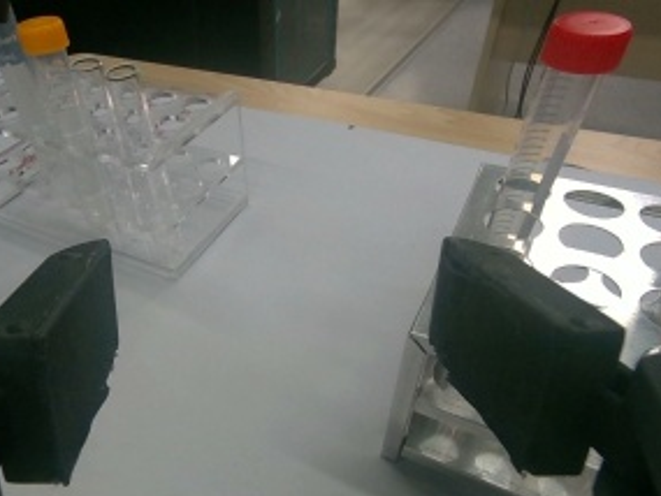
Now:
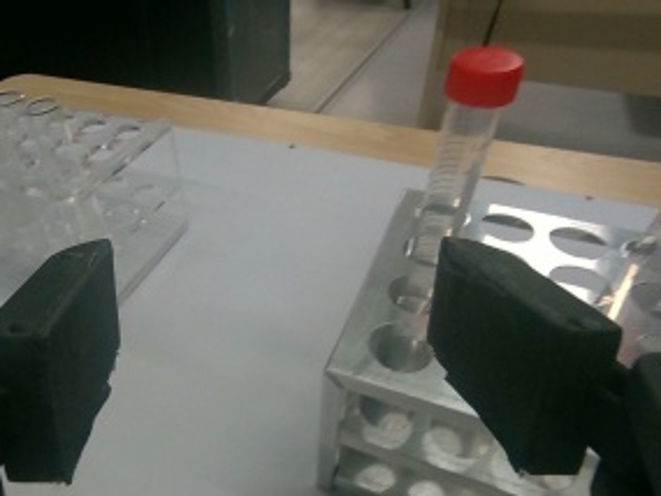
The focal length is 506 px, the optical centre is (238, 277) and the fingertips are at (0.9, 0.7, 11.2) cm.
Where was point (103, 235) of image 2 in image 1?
[168, 206]
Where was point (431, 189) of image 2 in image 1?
[513, 163]
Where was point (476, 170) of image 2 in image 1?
[565, 143]
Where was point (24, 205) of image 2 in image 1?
[92, 173]
